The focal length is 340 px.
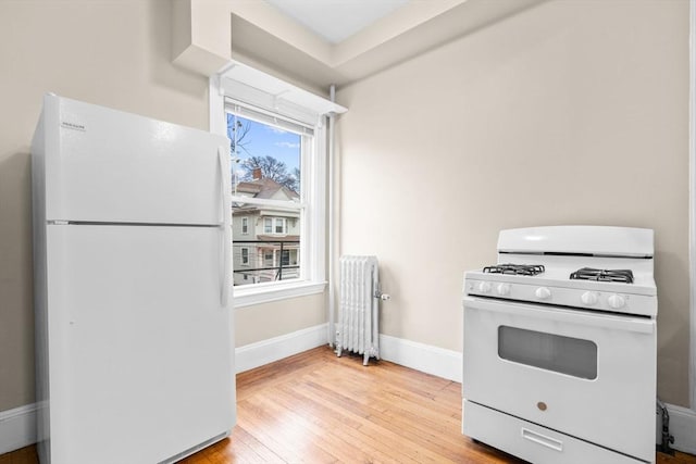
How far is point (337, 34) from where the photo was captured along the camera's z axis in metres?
2.78

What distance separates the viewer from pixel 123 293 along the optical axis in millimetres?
1415

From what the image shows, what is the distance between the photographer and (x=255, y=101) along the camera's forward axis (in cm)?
273

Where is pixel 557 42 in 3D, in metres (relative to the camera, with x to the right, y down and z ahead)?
(1.27, -1.15, 2.07)

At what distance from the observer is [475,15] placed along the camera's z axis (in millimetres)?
2260

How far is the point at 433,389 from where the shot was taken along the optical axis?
2322mm

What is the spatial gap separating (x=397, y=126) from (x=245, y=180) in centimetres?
134

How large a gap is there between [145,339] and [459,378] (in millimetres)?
2002

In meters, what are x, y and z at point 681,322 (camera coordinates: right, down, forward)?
(1.69, 0.46, 1.73)

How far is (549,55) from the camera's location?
2100 millimetres

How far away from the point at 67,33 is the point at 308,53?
1518mm

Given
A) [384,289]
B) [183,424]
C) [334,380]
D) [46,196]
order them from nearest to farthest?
[46,196]
[183,424]
[334,380]
[384,289]

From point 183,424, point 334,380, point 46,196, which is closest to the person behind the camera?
point 46,196

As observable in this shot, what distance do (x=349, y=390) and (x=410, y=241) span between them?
1196mm

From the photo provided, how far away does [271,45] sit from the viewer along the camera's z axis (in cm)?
258

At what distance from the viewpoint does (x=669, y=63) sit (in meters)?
1.75

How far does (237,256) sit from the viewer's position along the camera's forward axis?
9.26 ft

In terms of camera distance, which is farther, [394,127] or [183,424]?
[394,127]

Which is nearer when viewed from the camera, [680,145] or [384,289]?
[680,145]

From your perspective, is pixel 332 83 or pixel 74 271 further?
pixel 332 83

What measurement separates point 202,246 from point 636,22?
2.56 metres

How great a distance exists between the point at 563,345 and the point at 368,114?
2316 millimetres

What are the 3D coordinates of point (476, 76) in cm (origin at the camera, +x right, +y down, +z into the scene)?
(91, -109, 240)
